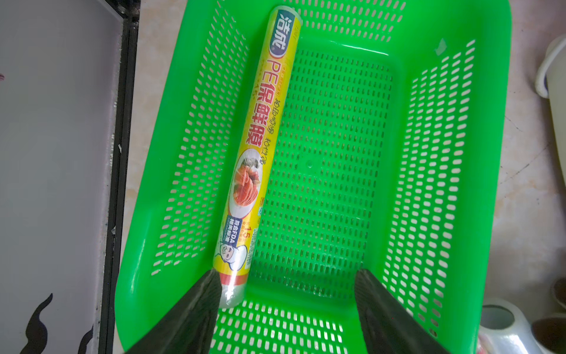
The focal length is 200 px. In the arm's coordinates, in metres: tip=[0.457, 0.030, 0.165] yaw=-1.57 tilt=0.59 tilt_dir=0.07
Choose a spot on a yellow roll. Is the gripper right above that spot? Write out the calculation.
Yellow roll: pixel (260, 146)
Where the gripper would land: (290, 230)
Error right in the image ≈ -0.031 m
Error up in the image ≈ 0.086 m
Image right, in the arm's axes = (cos(yaw), sin(yaw)) = (cos(-1.57), sin(-1.57)) = (0.001, -1.000)
Image up, in the arm's axes = (-sin(yaw), cos(yaw)) = (1.000, 0.001)
Move = error right · image right + error up · image up = -0.031 · (0.001, -1.000) + 0.086 · (1.000, 0.001) = (0.086, 0.031) m
New position = tip + move = (0.457, 0.030) + (0.086, 0.031) = (0.543, 0.061) m
Length of the move = √(0.086² + 0.031²) = 0.091 m
Lined up (within 0.02 m)? 0.091 ≥ 0.02, so no
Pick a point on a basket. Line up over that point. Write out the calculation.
Basket: pixel (429, 153)
Where the gripper would land: (290, 230)
Error right in the image ≈ 0.135 m
Error up in the image ≈ 0.076 m
Image right, in the arm's axes = (cos(yaw), sin(yaw)) = (cos(-1.57), sin(-1.57)) = (0.001, -1.000)
Image up, in the arm's axes = (-sin(yaw), cos(yaw)) = (1.000, 0.001)
Move = error right · image right + error up · image up = 0.135 · (0.001, -1.000) + 0.076 · (1.000, 0.001) = (0.076, -0.135) m
New position = tip + move = (0.457, 0.030) + (0.076, -0.135) = (0.533, -0.105) m
Length of the move = √(0.076² + (-0.135)²) = 0.155 m
Lined up already (within 0.02 m)? 0.155 ≥ 0.02, so no
